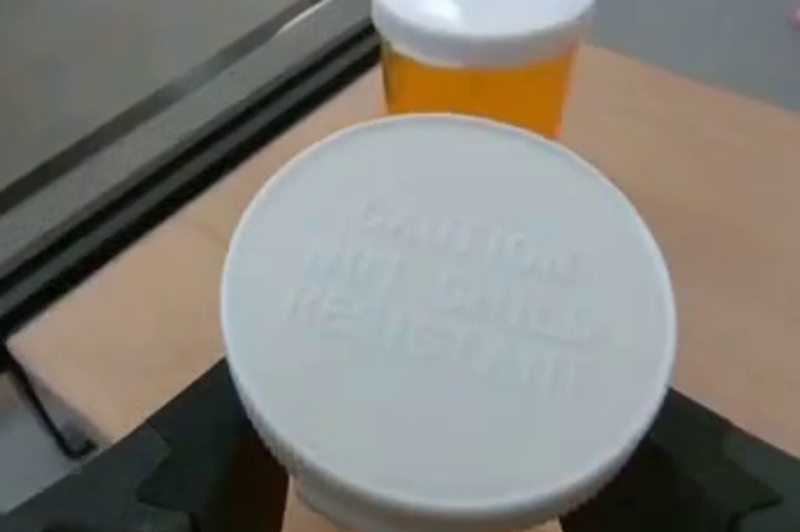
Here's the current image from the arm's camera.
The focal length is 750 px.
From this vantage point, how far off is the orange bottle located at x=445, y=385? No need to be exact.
The range from the camera to the orange bottle located at x=445, y=385 is 7 centimetres.
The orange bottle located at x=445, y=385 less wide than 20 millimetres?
nope
